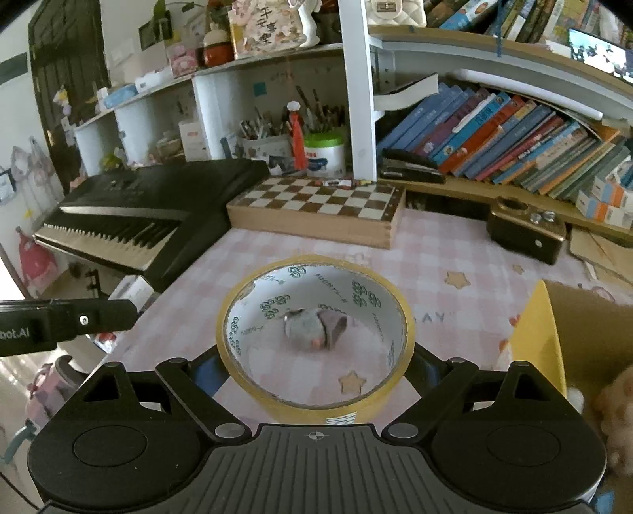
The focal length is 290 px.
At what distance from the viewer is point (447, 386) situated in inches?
2.83

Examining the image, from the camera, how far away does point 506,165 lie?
0.460m

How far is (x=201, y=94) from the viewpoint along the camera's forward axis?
0.588 meters

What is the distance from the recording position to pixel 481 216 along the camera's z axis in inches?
19.18

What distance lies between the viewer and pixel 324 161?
0.591 metres

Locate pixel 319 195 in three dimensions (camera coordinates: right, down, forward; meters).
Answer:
(0.002, -0.129, 0.477)

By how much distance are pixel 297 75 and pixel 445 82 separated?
429 mm

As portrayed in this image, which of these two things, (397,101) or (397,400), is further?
(397,101)

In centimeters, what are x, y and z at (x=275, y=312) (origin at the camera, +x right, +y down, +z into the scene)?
(-2.1, 1.9, 14.4)

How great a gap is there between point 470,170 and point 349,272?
1.655 feet

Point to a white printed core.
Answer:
[317, 403]

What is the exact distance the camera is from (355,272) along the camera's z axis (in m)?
0.136

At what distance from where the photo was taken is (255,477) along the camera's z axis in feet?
0.137

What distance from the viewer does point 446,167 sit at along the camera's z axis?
1.691ft

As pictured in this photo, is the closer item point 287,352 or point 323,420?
point 323,420

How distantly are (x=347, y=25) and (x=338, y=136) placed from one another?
0.267 m

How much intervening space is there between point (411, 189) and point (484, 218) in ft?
0.499
